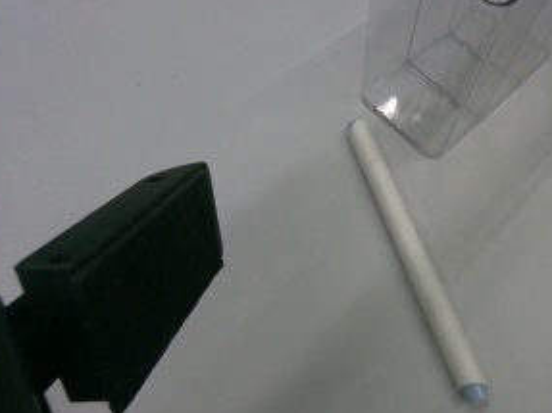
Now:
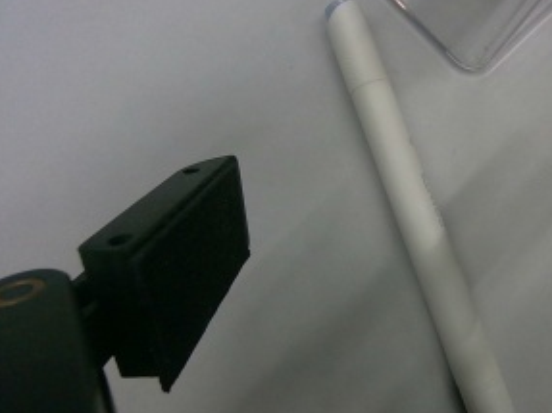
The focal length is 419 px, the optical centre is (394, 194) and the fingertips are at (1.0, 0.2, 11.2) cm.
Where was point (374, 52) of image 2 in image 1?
[376, 145]
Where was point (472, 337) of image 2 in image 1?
[442, 303]
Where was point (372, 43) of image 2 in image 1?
[374, 141]
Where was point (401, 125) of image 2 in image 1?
[392, 183]
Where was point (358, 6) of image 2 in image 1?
[366, 122]
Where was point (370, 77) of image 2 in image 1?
[373, 158]
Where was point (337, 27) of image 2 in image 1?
[354, 133]
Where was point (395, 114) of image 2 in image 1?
[389, 177]
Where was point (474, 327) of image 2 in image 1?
[444, 299]
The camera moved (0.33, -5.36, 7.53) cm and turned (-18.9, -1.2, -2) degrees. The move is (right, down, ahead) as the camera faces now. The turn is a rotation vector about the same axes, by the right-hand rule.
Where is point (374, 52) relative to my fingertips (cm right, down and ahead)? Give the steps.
Match in image 1: (376, 145)
Lens distortion: small
With the camera's turn undone = (376, 145) rotated by (18.9, 1.2, 2) degrees = (388, -7)
Parallax in y = -7 - 52 = -59 px
Pixels from centre = -7 - 194 = -201 px
Depth = (focal length · move down - pixels from centre · move ahead) / parallax = (419 · (-5.36) - (-201) · 7.53) / (-59) = (-2245.84 - (-1513.53)) / (-59) = -732.31 / (-59) = 12.4 cm
Right of the camera = (x - centre x) · depth / focal length = (374 - 394) · 12.4 / 419 = -0.6 cm
Down from the camera = (y - centre y) · depth / focal length = (52 - 194) · 12.4 / 419 = -4.2 cm
From the fingertips = (right, down, depth) - fingertips = (-0.6, -4.2, 12.4) - (1.0, 0.2, 11.2) = (-1.6, -4.4, 1.2) cm
Between the fingers? no
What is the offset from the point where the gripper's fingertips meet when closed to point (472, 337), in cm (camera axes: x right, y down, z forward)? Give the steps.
Match in image 1: (442, 303)
Lens distortion: small
With the camera's turn undone = (442, 303) rotated by (18.9, 1.2, 2) degrees = (448, 164)
Parallax in y = 164 - 337 = -173 px
Pixels from centre = 164 - 194 = -30 px
Depth = (focal length · move down - pixels from centre · move ahead) / parallax = (419 · (-5.36) - (-30) · 7.53) / (-173) = (-2245.84 - (-225.9)) / (-173) = -2019.94 / (-173) = 11.7 cm
Right of the camera = (x - centre x) · depth / focal length = (472 - 394) · 11.7 / 419 = 2.2 cm
Down from the camera = (y - centre y) · depth / focal length = (337 - 194) · 11.7 / 419 = 4.0 cm
From the fingertips = (right, down, depth) - fingertips = (2.2, 4.0, 11.7) - (1.0, 0.2, 11.2) = (1.2, 3.8, 0.5) cm
Between the fingers? no
